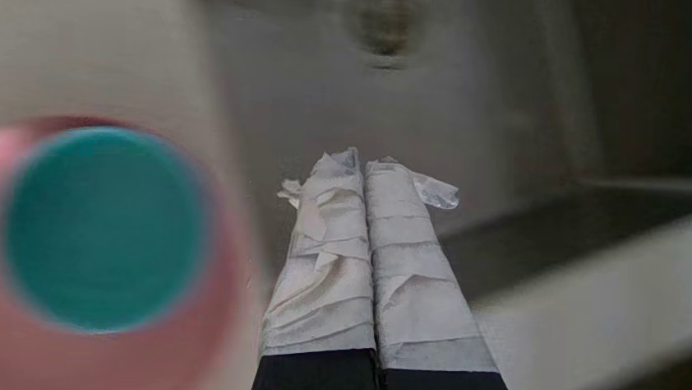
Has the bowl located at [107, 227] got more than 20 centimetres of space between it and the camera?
yes
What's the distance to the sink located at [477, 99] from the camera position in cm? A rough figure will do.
69
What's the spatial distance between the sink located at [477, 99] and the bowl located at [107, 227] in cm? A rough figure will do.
51
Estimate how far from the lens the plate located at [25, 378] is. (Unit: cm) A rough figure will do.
30
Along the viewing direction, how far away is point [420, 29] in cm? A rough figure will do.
66
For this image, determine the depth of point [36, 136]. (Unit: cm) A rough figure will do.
31
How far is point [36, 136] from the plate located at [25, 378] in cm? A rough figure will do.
15
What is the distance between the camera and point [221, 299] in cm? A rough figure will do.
34
